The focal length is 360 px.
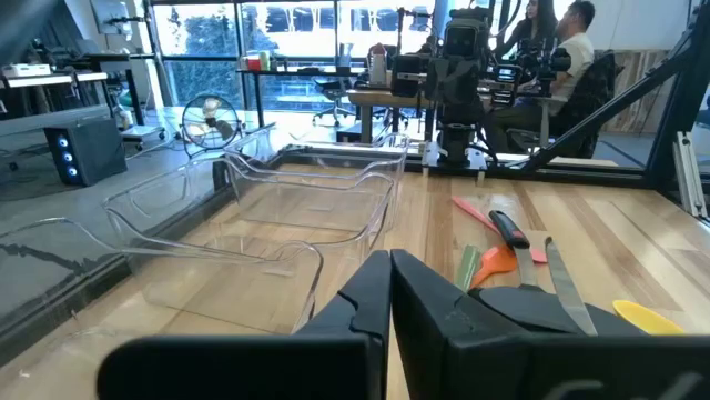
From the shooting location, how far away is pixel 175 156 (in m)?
3.635

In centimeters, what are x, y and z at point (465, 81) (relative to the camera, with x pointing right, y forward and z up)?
(15.0, 49.7, 16.9)

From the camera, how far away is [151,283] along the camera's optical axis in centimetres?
38.8

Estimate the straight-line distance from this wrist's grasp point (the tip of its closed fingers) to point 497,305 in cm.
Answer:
24.3

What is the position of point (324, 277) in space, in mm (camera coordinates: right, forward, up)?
(-37, 404, -83)

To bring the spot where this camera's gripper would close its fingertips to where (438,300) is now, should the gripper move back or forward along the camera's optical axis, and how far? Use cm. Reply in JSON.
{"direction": "back", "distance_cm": 3.8}

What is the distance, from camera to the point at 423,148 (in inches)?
31.71

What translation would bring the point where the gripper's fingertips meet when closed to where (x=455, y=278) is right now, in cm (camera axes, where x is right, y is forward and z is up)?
(10.0, 29.3, -6.5)

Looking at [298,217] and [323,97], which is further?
[323,97]

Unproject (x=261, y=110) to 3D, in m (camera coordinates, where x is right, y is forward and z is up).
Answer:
(-1.186, 4.435, 1.146)

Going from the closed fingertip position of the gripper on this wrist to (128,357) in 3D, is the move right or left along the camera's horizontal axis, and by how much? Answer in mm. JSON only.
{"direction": "left", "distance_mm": 33}

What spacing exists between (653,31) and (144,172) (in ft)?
16.522

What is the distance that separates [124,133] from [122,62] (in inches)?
28.11

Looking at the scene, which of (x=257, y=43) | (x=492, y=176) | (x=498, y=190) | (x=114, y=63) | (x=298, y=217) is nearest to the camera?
(x=298, y=217)

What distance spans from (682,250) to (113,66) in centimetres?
447.9

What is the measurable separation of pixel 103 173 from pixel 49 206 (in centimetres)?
56.9

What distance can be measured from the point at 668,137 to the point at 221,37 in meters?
4.734

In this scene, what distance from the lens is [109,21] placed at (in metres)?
3.525

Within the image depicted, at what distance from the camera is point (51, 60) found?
119.37 inches

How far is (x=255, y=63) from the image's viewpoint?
12.798ft

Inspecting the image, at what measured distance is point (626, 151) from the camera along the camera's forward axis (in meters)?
3.549

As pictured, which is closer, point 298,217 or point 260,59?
point 298,217

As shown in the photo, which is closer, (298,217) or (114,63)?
(298,217)

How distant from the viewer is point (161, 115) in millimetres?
4534

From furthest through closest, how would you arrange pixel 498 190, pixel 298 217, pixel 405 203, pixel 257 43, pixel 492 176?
pixel 257 43, pixel 492 176, pixel 498 190, pixel 405 203, pixel 298 217

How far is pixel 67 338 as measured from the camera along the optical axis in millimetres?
314

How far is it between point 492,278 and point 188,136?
12.640ft
